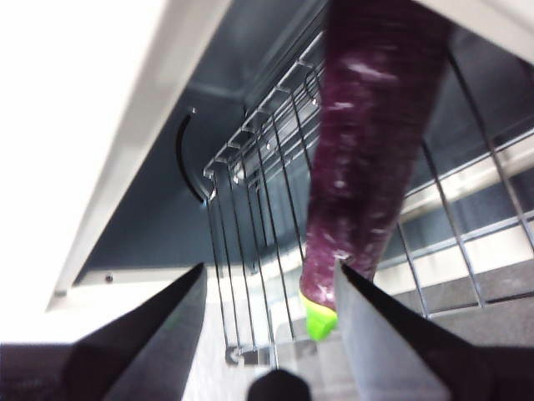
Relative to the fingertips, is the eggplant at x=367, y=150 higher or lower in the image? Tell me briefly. The eggplant at x=367, y=150 is higher in the image.
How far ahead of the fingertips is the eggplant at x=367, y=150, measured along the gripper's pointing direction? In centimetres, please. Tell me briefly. Estimated 1.9 cm.
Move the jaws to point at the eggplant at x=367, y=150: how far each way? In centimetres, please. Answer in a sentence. Adjust 3.4 cm right and 3.9 cm up.
